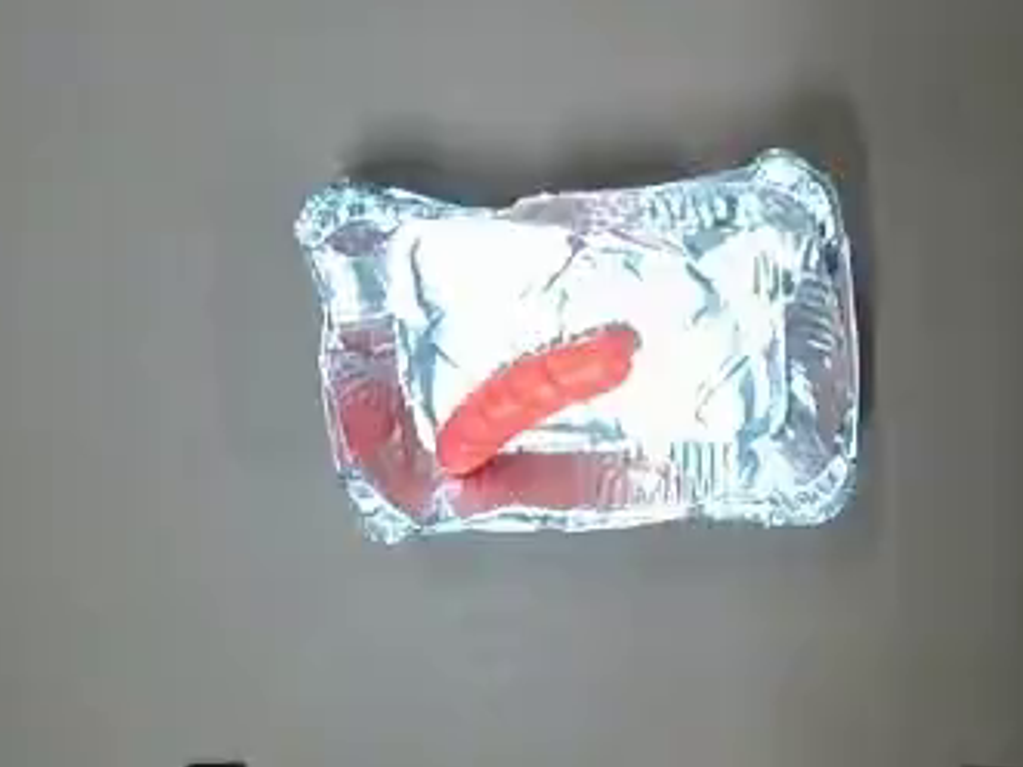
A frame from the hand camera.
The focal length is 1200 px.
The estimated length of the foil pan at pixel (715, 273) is 229 millimeters.
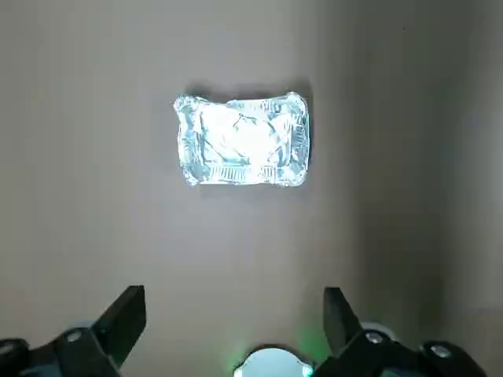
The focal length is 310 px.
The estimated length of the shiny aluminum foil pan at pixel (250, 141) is 230 millimeters.
